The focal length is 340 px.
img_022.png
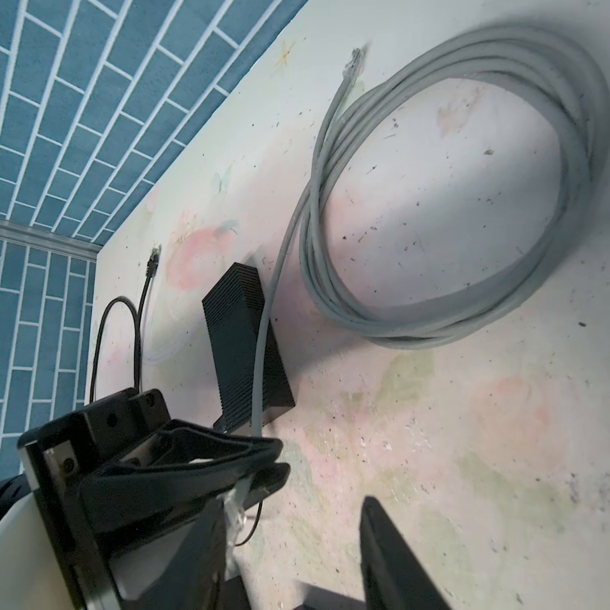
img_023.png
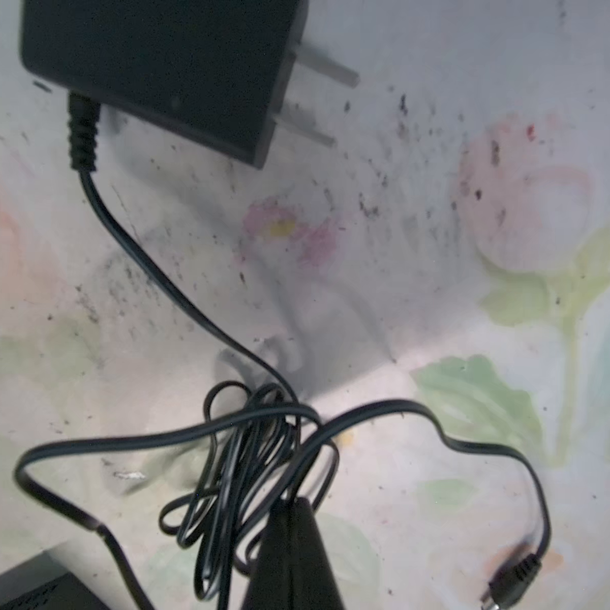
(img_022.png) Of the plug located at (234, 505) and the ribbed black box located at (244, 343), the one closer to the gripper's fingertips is the plug.
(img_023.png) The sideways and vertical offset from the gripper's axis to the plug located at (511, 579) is nine centimetres to the right and six centimetres down.
